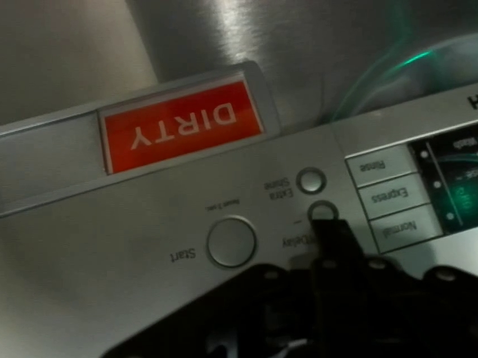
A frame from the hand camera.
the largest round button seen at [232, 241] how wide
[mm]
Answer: roughly 22 millimetres
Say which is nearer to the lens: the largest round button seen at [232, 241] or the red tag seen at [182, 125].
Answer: That's the largest round button.
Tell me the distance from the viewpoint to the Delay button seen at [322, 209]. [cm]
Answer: Maybe 18.0 centimetres.
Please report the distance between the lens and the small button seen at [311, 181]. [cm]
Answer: Estimated at 18.4 centimetres.
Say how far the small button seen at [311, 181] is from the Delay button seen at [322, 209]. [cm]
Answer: About 1.4 centimetres, straight-line.
